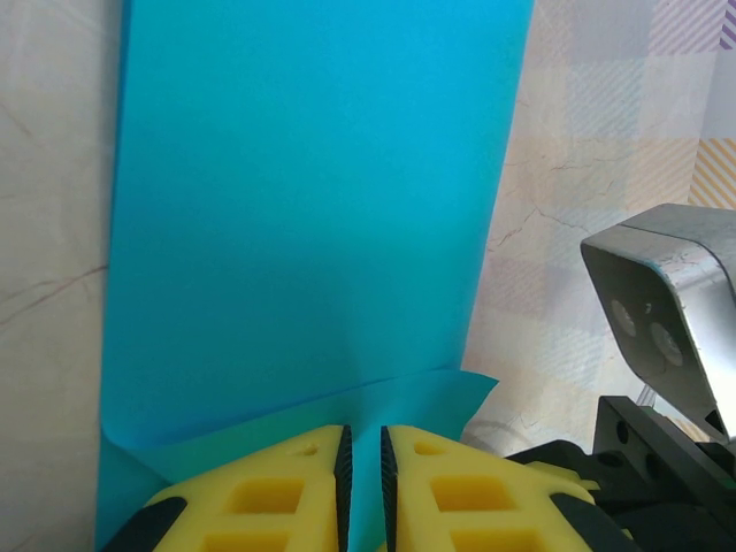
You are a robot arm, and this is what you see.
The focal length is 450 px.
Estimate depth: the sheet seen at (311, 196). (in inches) 3.1 in.
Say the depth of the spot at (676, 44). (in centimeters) 27.6 cm.
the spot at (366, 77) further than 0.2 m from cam No.
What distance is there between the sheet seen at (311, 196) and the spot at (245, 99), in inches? 0.8 in.
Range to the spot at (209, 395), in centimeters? 7.1 cm.
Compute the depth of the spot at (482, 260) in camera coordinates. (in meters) 0.129 m.
